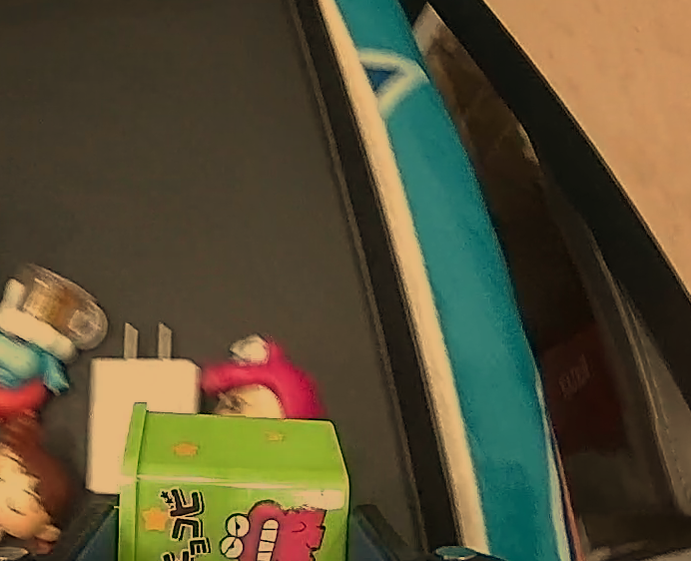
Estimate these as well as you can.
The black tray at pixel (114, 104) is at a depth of 30.8 cm.
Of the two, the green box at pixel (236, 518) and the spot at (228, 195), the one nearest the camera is the green box at pixel (236, 518).
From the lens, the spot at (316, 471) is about 13.1 cm away.
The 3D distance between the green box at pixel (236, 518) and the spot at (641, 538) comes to 59.3 cm.
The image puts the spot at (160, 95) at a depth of 31.2 cm.
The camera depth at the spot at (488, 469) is 26.5 cm.
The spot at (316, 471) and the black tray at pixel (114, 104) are 23.0 cm apart.
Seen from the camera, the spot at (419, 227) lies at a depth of 30.1 cm.
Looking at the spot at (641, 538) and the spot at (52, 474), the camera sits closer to the spot at (52, 474).
